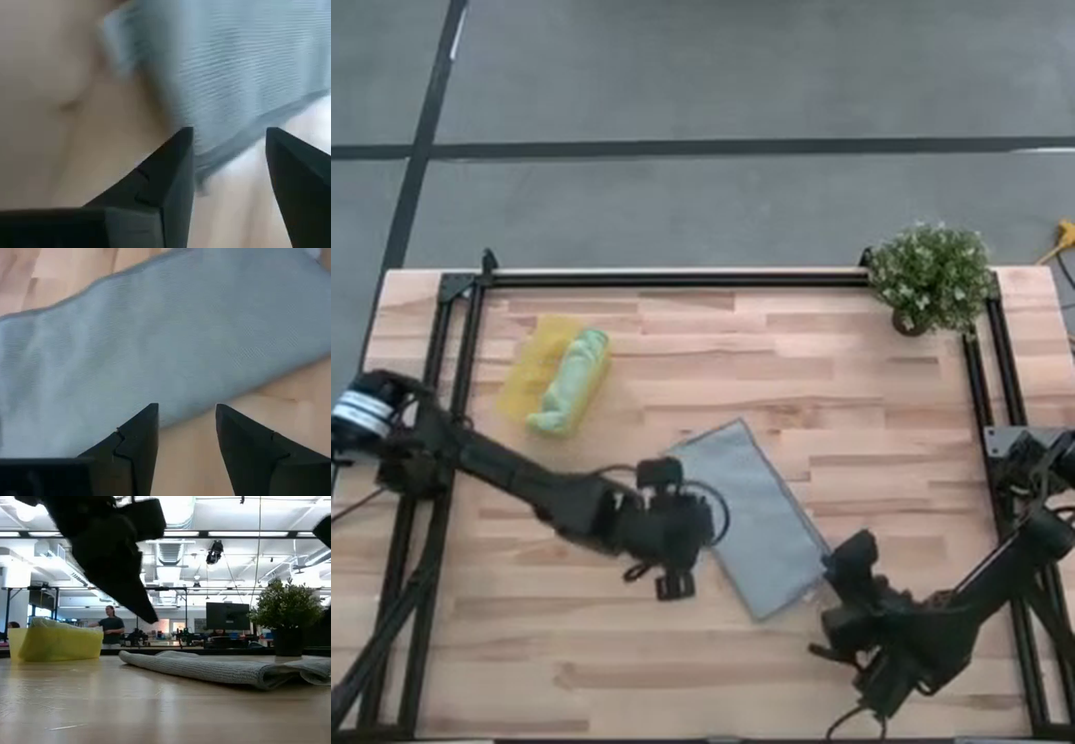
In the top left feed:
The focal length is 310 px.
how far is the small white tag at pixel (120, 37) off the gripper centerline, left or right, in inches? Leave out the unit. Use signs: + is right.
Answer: -1.7
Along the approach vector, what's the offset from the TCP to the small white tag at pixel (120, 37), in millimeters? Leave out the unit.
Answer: 14
